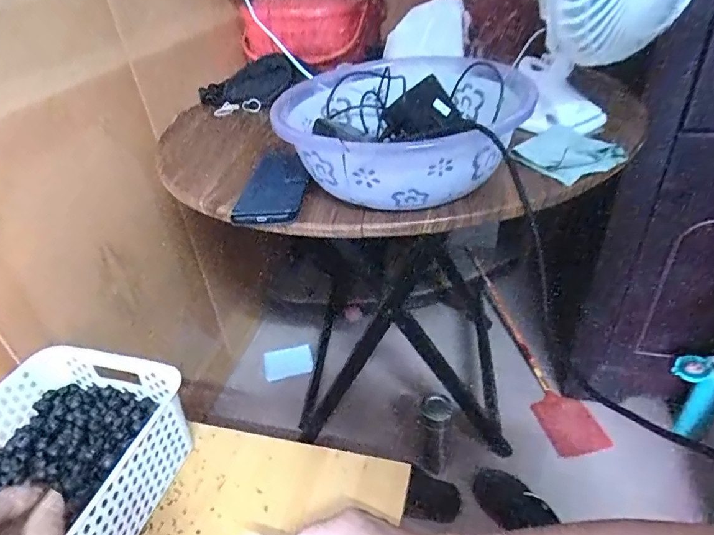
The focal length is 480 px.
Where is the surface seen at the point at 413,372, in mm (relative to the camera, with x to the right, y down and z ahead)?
(150, 277, 1263)

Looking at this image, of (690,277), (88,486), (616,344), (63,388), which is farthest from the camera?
(616,344)

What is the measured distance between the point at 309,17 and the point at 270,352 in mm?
854

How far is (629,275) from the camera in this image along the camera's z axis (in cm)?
102.3

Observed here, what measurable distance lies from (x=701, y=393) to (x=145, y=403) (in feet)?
3.623

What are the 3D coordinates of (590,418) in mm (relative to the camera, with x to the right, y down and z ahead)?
(546, 353, 1118)

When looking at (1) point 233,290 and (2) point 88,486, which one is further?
(1) point 233,290

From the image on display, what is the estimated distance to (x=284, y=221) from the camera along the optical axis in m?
0.538

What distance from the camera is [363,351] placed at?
1.280 meters

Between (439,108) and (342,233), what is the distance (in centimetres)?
21.8

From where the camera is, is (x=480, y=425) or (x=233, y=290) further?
(x=233, y=290)

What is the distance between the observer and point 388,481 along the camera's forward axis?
519 mm

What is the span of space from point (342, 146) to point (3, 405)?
1.534 feet

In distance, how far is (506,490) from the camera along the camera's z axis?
997mm

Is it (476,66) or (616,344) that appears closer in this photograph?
(476,66)

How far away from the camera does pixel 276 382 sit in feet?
4.330

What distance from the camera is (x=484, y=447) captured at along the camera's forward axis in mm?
1048

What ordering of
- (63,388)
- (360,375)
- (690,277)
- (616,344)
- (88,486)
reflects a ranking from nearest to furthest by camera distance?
1. (88,486)
2. (63,388)
3. (690,277)
4. (616,344)
5. (360,375)

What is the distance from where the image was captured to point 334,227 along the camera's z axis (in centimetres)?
53.0

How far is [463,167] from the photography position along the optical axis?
0.493 metres

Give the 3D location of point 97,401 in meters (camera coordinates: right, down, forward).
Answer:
(-0.303, 0.157, 0.555)

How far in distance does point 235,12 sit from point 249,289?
26.96 inches

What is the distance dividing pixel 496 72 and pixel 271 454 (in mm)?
530
